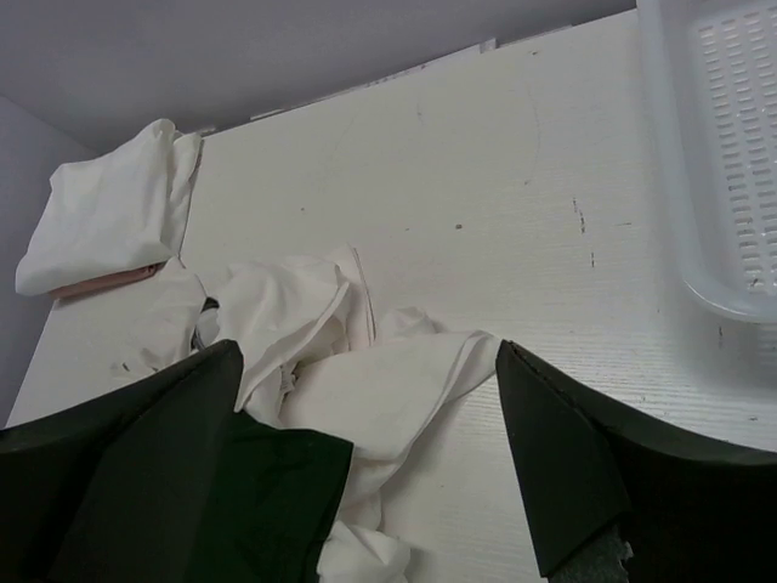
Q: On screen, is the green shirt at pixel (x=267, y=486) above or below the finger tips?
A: Below.
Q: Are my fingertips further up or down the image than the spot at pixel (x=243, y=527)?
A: Up.
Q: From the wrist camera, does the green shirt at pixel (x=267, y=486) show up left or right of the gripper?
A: Left.
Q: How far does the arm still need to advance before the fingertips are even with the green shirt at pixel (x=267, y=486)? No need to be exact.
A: About 0.03 m.
